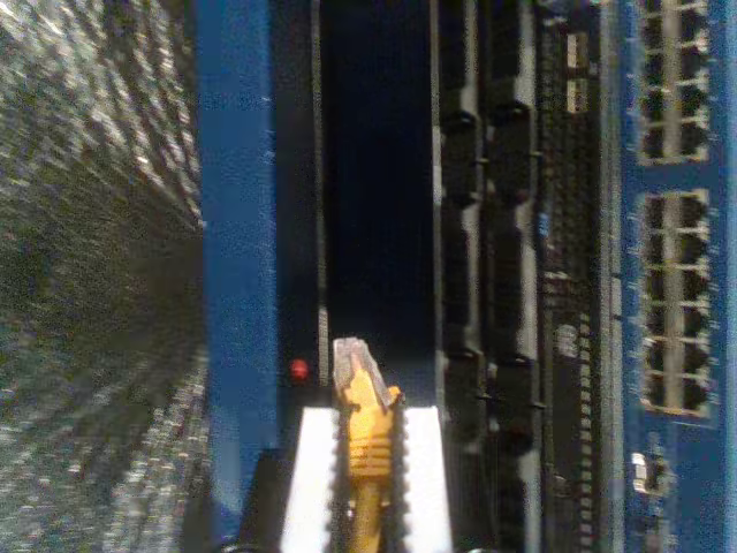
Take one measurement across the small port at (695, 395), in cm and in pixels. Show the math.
Actual size ≈ 1.1 cm
Opposite edges: (695, 381), (695, 410)
Size in the image = 410 - 381 = 29 px
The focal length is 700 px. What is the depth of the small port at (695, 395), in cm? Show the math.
Depth = focal length · actual size / size in the image = 700 · 1.1 / 29 = 26.6 cm
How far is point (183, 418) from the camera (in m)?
0.352
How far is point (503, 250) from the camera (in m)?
0.316
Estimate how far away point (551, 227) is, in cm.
30.2
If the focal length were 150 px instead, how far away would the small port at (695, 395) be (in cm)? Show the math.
Depth = focal length · actual size / size in the image = 150 · 1.1 / 29 = 5.7 cm
